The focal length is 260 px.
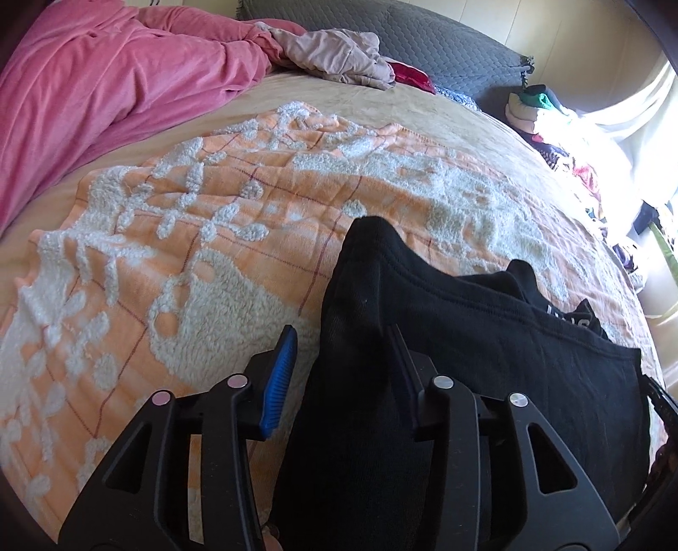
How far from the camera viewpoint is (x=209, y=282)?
0.436 feet

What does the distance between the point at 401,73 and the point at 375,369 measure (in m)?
1.508

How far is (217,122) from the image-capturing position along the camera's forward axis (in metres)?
0.324

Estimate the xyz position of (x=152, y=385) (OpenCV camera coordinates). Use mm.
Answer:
(-92, 56, 95)

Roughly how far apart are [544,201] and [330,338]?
577mm

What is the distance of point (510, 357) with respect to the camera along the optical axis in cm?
13.3

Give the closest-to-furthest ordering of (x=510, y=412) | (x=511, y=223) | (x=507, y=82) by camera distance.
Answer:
(x=510, y=412), (x=511, y=223), (x=507, y=82)

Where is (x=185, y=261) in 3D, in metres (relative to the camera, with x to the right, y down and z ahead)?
(-0.091, -0.005, 0.136)

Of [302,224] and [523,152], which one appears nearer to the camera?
[302,224]

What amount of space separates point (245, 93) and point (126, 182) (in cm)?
44.9

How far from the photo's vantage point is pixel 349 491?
3.57 inches

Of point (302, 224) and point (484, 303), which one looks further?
point (302, 224)

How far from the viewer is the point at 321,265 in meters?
0.162

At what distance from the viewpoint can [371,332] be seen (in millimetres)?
130

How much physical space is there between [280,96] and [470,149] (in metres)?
0.429

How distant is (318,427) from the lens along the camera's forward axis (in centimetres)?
11.2

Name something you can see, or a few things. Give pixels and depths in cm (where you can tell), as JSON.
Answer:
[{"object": "pink duvet", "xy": [106, 85]}, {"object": "black garment", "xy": [487, 348], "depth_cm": 13.4}]

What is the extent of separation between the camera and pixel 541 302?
0.563 feet
